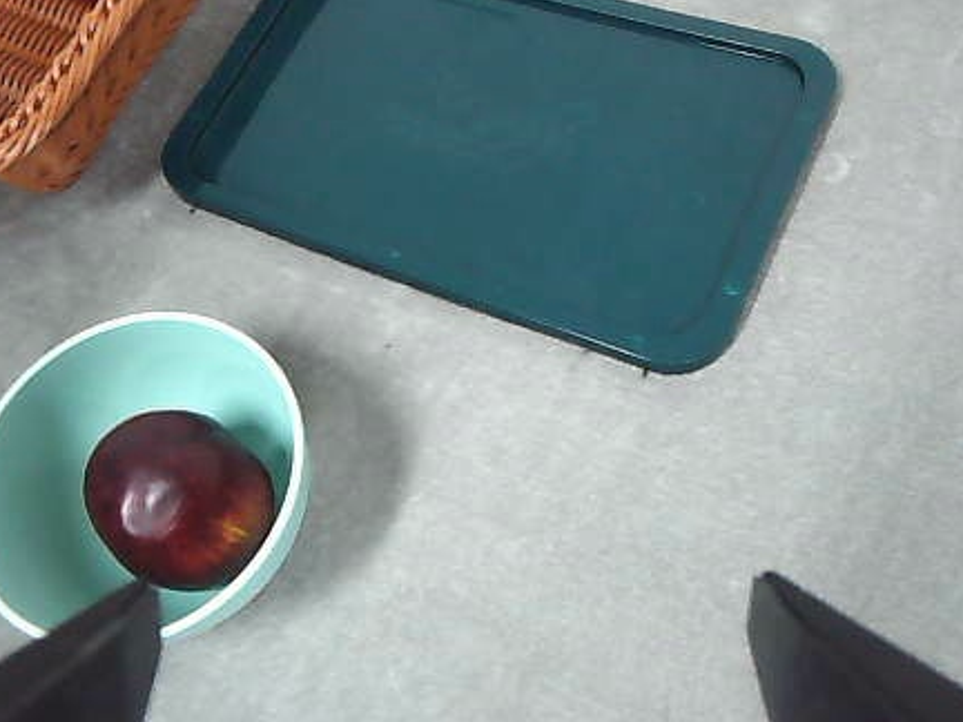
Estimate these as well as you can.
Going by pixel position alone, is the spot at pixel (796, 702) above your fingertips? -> no
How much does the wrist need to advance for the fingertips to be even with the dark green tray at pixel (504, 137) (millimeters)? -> 341 mm
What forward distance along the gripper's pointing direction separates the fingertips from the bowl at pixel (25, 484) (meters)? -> 0.219 m
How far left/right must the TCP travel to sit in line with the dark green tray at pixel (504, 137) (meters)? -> 0.022 m right
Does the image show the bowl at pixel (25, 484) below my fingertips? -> no
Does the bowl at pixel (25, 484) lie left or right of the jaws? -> left
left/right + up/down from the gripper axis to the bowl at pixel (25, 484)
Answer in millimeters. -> 154 mm left / 99 mm down
